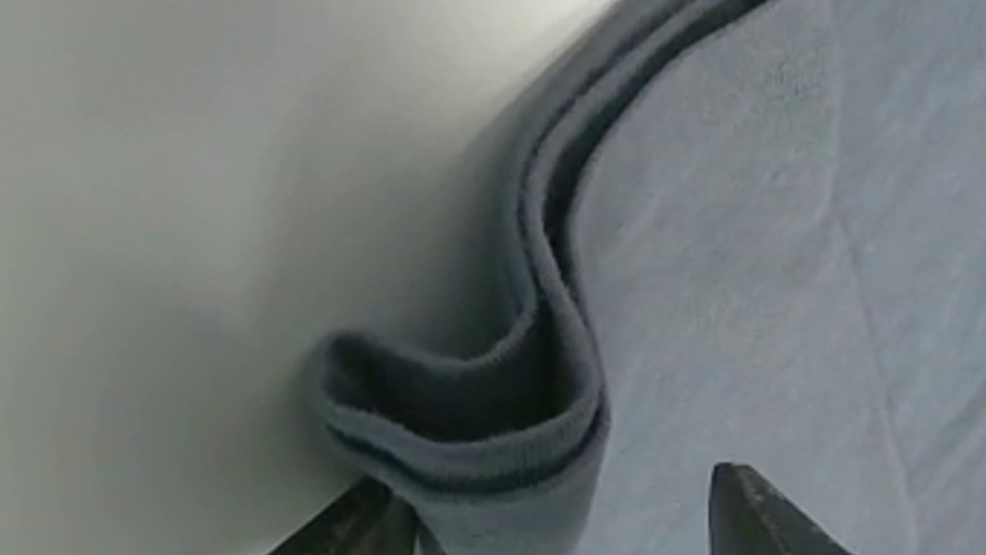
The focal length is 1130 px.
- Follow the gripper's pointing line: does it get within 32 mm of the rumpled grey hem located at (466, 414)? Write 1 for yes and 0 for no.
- 1
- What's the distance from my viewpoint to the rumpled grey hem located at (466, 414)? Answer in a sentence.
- The estimated depth of the rumpled grey hem located at (466, 414) from the camera is 143 mm.
